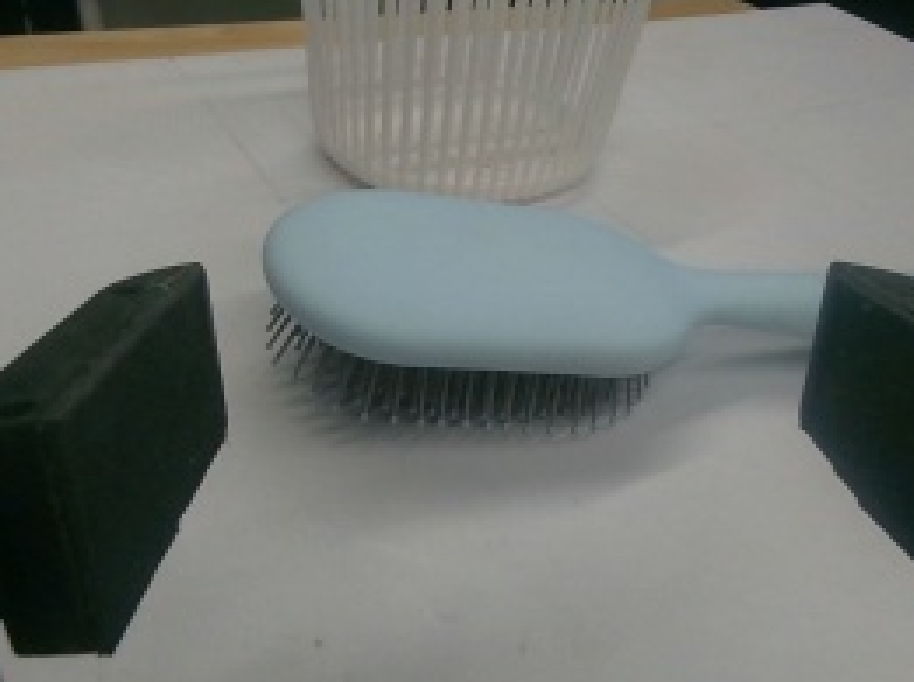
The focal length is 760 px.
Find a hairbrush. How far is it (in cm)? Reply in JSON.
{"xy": [506, 295], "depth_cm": 19.4}
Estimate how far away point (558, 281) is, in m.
0.204
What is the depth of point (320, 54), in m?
0.279
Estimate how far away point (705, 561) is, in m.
0.188
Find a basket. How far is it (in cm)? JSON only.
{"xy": [481, 50], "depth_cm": 25.7}
